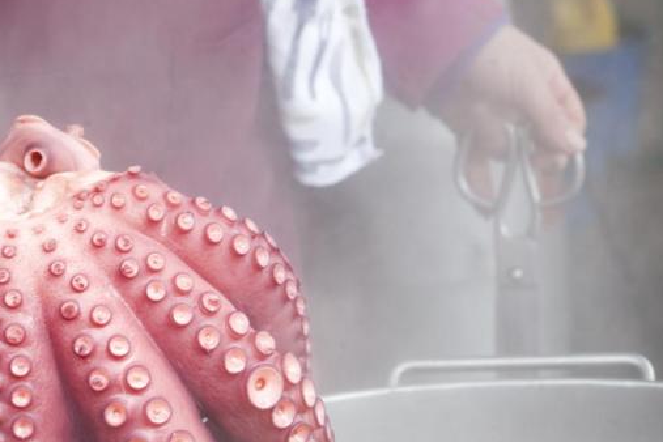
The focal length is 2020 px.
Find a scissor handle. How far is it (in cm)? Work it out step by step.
Position in the image: (514, 168)
Edge pixels: (453, 168), (586, 178)
Apparent span = sqrt((586 - 453)^2 + (178 - 168)^2) = 133 px
True span ≈ 9.5 cm
Depth = focal length * true span / apparent span = 2020 * 9.5 / 133 = 144.3 cm
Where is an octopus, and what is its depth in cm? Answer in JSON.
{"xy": [46, 349], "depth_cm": 90.2}
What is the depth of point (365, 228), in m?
1.829
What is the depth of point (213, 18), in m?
1.325
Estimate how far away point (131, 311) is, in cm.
91.0
